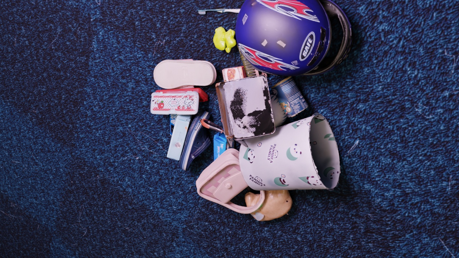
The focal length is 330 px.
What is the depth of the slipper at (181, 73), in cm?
117.0
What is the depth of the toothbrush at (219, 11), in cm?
105.6
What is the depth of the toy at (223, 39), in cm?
106.6
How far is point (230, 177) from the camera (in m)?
1.093
